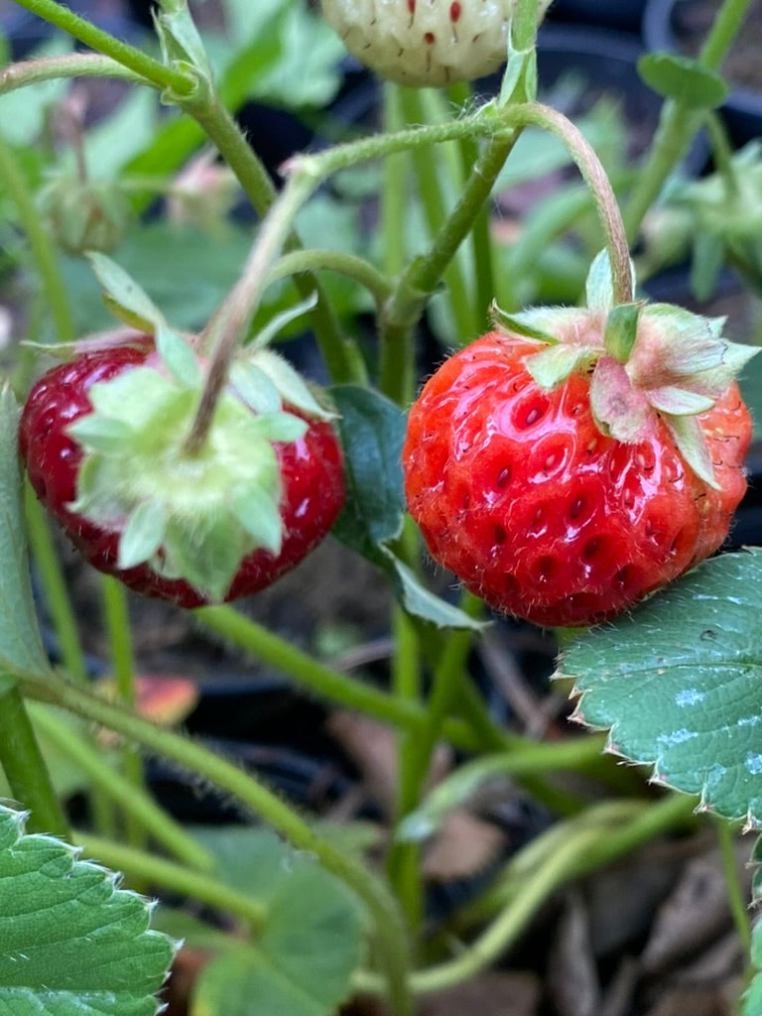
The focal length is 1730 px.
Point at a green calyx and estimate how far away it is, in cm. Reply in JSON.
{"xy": [183, 480], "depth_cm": 11.3}
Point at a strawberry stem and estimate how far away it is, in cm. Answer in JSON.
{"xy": [246, 301], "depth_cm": 10.7}
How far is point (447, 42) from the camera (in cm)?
13.4
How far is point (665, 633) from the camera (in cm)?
12.7
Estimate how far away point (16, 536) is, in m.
0.132
